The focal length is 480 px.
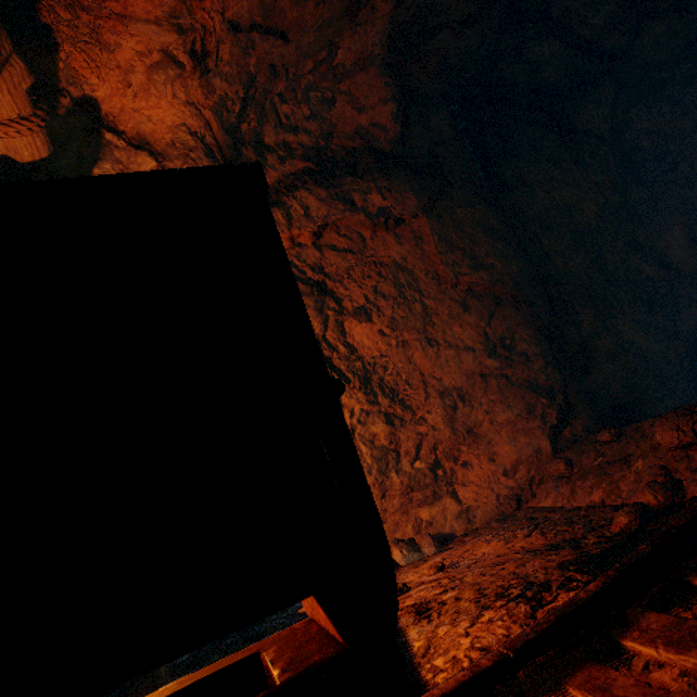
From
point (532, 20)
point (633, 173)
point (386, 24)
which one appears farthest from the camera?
point (633, 173)

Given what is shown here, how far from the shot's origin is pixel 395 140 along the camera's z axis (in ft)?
16.6

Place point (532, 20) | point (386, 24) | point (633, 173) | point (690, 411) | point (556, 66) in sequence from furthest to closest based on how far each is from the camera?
point (633, 173) > point (556, 66) > point (532, 20) > point (386, 24) > point (690, 411)

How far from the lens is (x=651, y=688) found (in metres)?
1.24

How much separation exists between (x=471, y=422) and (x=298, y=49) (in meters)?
3.72

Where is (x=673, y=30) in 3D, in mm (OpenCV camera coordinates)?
(3666, -3552, 5467)

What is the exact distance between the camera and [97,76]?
375cm

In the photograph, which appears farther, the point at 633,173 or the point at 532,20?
the point at 633,173

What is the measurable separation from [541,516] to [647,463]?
0.89 meters

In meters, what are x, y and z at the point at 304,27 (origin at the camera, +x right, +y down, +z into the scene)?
(-0.36, -2.71, 4.23)

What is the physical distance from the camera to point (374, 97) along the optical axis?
4.84m

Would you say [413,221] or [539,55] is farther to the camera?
[539,55]

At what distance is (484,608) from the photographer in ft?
6.57

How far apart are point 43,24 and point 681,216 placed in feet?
24.1

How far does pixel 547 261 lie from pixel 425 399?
2.26 meters

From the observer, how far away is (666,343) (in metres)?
5.92

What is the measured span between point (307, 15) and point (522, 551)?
14.6 ft

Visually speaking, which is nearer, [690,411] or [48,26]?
[690,411]

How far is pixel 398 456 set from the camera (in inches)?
171

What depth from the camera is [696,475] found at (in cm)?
273

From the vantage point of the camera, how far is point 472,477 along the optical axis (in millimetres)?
4303

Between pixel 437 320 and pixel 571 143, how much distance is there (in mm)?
3399

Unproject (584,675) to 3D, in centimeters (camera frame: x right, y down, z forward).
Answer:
(74, 103, 142)
